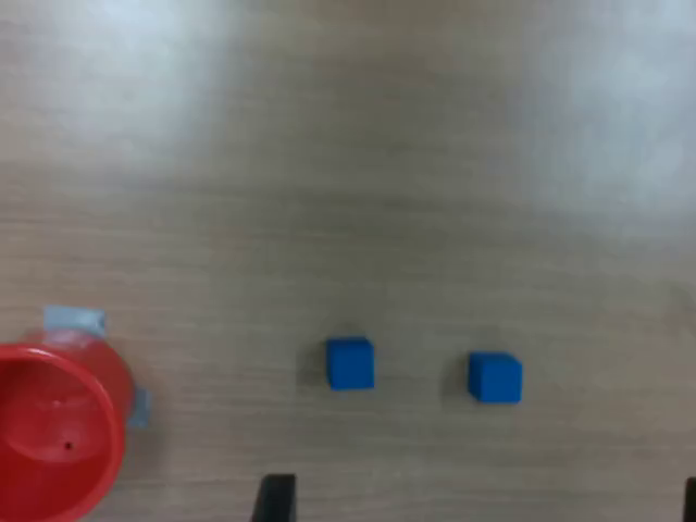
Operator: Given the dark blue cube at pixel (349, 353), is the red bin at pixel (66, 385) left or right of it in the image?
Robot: left
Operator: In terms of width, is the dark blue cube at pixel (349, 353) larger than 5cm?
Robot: no
